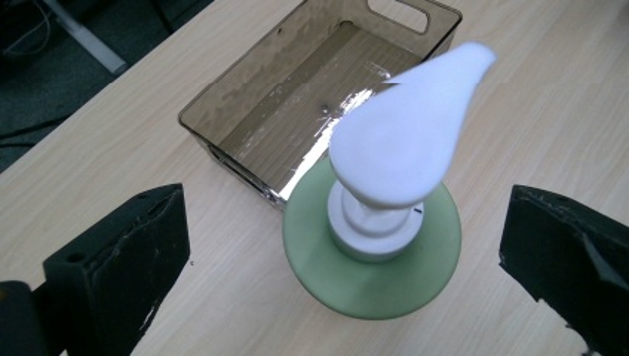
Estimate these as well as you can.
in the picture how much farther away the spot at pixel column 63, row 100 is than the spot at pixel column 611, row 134 890mm
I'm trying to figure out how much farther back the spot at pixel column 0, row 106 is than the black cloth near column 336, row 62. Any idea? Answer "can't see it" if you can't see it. can't see it
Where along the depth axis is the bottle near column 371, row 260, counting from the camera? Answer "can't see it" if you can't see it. 139mm
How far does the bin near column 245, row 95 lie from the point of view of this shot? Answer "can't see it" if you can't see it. 367mm
